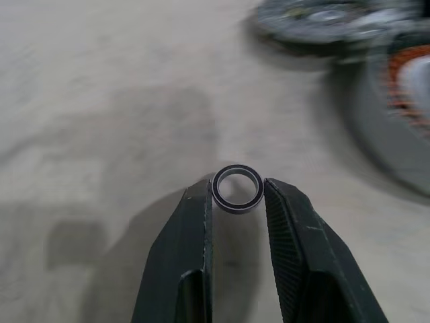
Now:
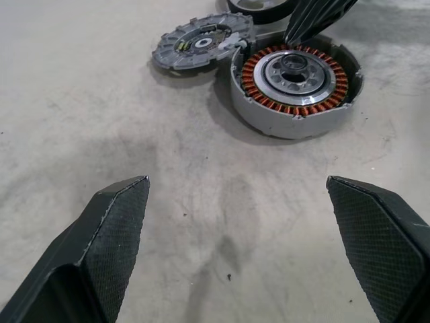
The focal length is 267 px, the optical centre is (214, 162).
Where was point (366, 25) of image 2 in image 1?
out of view
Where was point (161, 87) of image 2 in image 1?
[252, 57]
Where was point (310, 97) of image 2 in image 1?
out of view
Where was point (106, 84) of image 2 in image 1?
[181, 31]
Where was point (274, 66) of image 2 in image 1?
out of view
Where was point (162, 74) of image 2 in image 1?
[258, 41]
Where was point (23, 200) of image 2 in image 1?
[19, 147]
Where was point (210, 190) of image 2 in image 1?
hidden
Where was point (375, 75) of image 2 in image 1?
out of view
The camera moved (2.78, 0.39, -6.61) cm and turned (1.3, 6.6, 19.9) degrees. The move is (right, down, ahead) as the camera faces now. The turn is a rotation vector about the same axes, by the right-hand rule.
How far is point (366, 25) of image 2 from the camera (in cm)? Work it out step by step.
Same point in image 1: out of view, so can't triangulate
Depth by eye ≈ 26.3 cm
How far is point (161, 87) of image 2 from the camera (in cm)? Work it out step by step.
Same point in image 1: (252, 57)
Lens distortion: small
With the camera's turn undone = (252, 57) rotated by (-1.3, -6.6, -19.9) degrees = (185, 63)
Disparity in x = 185 - 161 = 24 px
Pixels from centre = 185 - 214 = -29 px
Depth = (focal length × move right - pixels from centre × move ahead) / disparity = (267 × 2.78 - (-29) × (-6.61)) / 24 = (742.26 - 191.69) / 24 = 550.57 / 24 = 22.9 cm
